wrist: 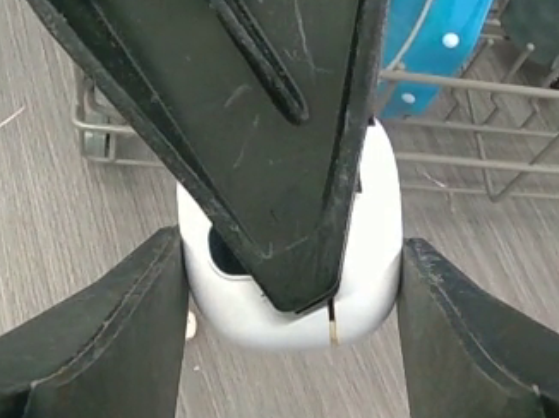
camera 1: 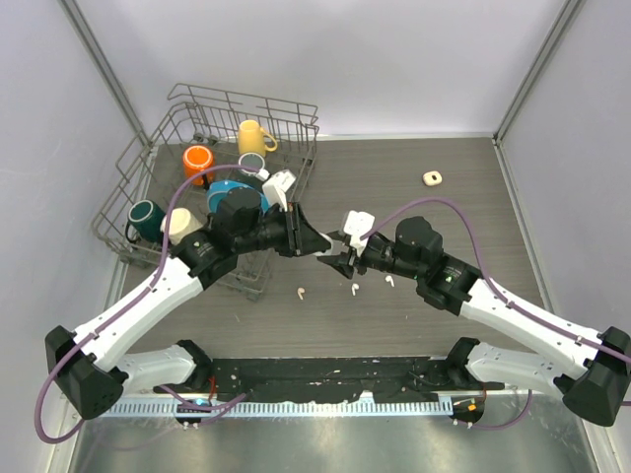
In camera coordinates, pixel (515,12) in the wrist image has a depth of forty-eight centimetres.
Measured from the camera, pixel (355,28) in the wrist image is eleven centimetres away.
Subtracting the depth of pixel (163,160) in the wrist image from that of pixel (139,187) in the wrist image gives thirty-one centimetres.
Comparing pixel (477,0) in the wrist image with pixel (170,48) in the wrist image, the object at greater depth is pixel (477,0) in the wrist image.
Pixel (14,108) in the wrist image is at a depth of forty-four centimetres.
